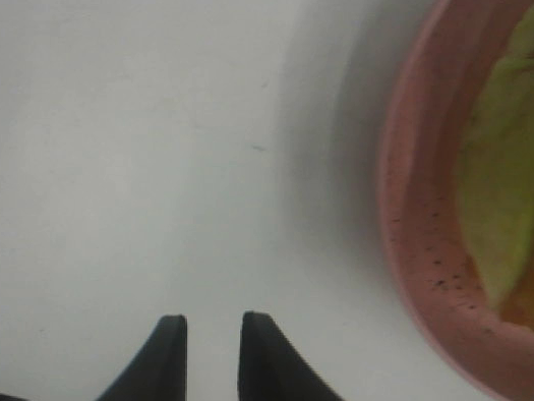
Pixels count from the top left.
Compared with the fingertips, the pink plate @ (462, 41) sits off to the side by 3.8 inches to the right.
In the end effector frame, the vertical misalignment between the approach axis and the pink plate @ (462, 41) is 2.6 inches up.
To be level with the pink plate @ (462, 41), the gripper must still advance 4.0 inches.
